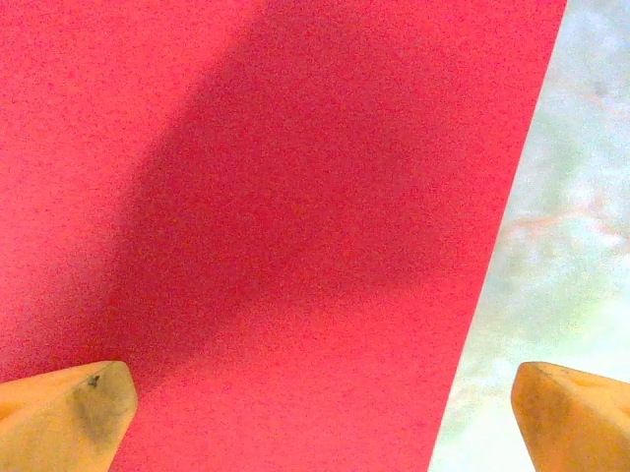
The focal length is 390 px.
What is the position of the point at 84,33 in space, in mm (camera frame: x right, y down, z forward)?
(-48, -42, 79)

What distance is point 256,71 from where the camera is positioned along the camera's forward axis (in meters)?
0.090

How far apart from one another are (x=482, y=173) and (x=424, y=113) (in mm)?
28

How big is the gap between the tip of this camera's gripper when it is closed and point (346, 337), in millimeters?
17

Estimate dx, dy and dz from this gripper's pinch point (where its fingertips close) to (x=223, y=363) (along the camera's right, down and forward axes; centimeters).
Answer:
(-2.5, 0.4, 0.6)

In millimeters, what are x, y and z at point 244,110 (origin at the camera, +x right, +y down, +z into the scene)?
(-17, -30, 91)

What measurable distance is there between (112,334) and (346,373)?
6.4 cm

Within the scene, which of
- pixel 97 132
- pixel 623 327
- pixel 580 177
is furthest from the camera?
pixel 623 327

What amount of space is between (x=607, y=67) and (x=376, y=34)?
8.8cm

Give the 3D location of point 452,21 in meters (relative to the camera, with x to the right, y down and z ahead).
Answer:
(0.038, -0.059, 0.105)

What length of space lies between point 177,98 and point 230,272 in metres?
0.043

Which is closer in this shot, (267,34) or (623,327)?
(267,34)

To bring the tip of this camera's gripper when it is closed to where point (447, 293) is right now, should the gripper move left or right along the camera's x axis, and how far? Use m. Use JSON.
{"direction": "right", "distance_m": 0.040}

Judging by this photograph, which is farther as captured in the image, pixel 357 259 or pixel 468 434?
pixel 468 434

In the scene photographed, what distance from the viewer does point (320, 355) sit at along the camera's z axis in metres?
0.109

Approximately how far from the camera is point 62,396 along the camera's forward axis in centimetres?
7.3

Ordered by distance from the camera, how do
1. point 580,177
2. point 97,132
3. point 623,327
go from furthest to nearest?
point 623,327 → point 580,177 → point 97,132

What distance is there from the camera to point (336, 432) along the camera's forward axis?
11.6 centimetres

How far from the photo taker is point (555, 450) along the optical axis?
3.10 inches

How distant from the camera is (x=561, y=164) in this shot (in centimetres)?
12.9

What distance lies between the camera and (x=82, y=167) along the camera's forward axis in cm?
8.4

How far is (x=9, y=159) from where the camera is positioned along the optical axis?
8.0 centimetres

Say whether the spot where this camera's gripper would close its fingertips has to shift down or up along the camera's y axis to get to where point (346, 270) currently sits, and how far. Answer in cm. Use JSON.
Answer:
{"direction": "up", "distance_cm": 2.0}

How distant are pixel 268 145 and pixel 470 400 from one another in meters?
0.110

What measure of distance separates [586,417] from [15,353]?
11.9 centimetres

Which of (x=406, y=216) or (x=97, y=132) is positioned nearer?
(x=97, y=132)

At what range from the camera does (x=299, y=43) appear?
0.092 metres
